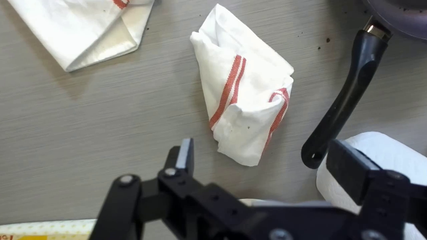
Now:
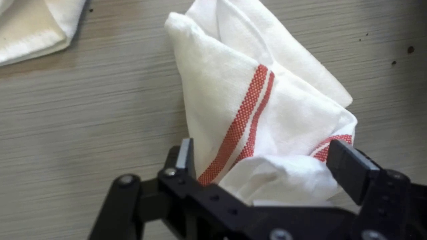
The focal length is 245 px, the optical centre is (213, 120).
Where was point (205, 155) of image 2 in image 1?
[213, 105]
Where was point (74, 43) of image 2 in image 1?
[139, 47]
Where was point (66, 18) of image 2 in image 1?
[137, 34]
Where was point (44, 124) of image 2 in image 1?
[123, 93]
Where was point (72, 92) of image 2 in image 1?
[138, 74]
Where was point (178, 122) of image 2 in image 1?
[198, 89]
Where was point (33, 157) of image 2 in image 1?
[117, 112]
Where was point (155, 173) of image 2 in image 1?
[185, 119]
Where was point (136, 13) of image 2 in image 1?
[172, 29]
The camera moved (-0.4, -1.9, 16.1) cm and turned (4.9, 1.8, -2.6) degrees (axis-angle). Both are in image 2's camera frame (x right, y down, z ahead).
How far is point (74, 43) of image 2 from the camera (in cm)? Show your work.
In image 1: (139, 47)
Lens distortion: small
Corrected for the turn = (139, 47) rotated by (-4.9, -1.8, 2.6) degrees = (135, 65)
Disparity in x = 135 - 74 = 61 px
Pixels from centre = 135 - 213 = -78 px
Depth = (focal length * move right - pixels from centre * move ahead) / disparity = (245 * (-0.4) - (-78) * 16.1) / 61 = (-98 - (-1255.8)) / 61 = 1157.8 / 61 = 19.0 cm
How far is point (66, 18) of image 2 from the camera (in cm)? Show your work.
In image 1: (137, 34)
Lens distortion: small
Corrected for the turn = (137, 34) rotated by (-4.9, -1.8, 2.6) degrees = (134, 53)
Disparity in x = 134 - 66 = 68 px
Pixels from centre = 134 - 213 = -79 px
Depth = (focal length * move right - pixels from centre * move ahead) / disparity = (245 * (-0.4) - (-79) * 16.1) / 68 = (-98 - (-1271.9)) / 68 = 1173.9 / 68 = 17.3 cm
